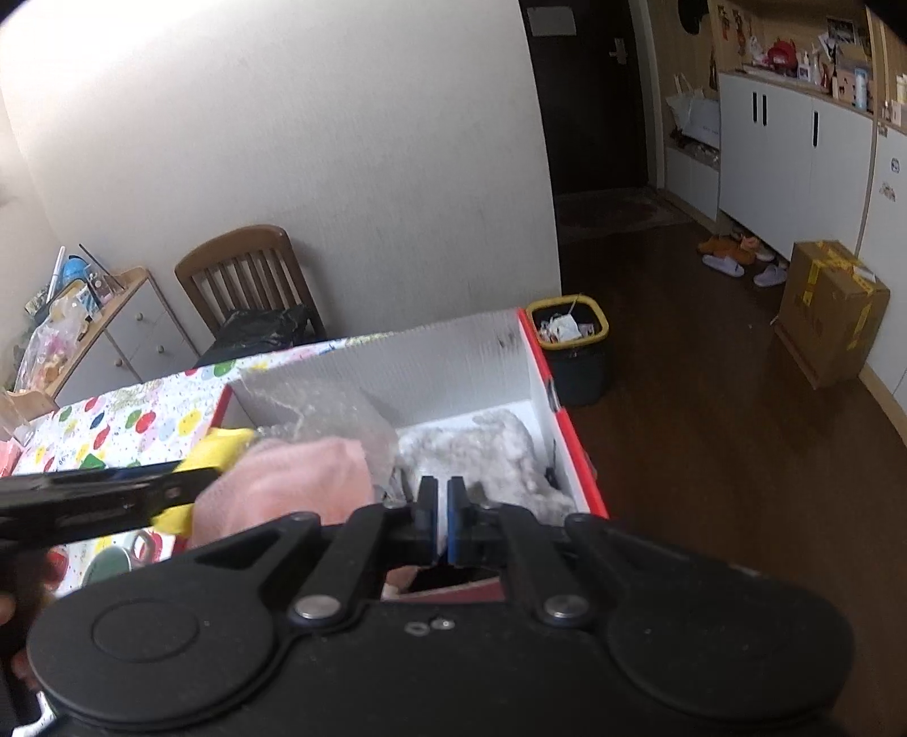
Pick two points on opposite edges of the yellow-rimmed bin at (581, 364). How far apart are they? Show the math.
Real size: about 35.3 cm
Opposite edges: (560, 297), (597, 400)
Size in the image = sqrt((597 - 560)^2 + (400 - 297)^2) = 109 px
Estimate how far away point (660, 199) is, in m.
2.373
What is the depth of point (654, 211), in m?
2.263
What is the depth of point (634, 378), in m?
1.381
